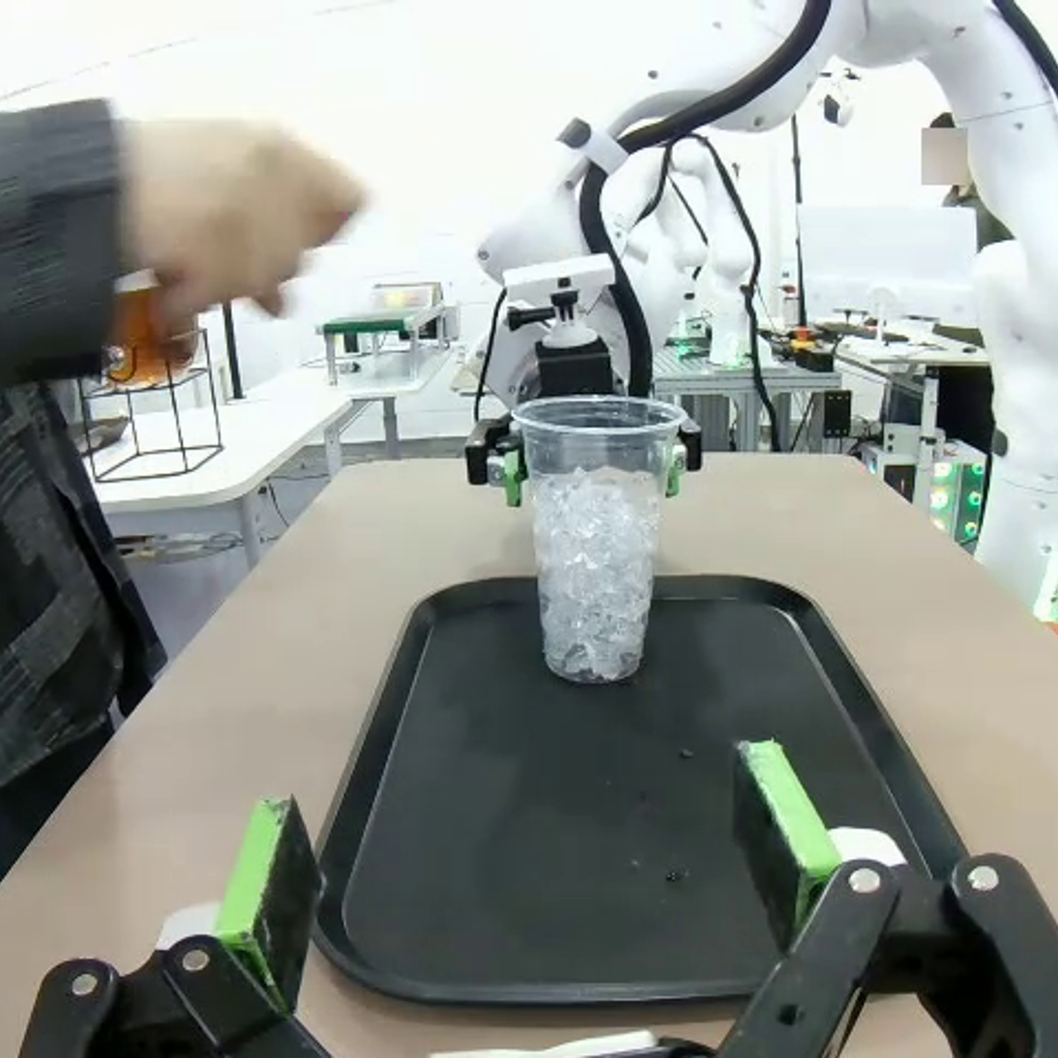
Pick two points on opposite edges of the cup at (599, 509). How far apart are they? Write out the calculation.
Real size ≈ 16.0 cm
Endpoints: (599, 397), (599, 682)
Size in the image = 682 - 397 = 285 px
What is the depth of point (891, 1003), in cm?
22.3
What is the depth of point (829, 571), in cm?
56.3
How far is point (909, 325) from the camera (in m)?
2.35
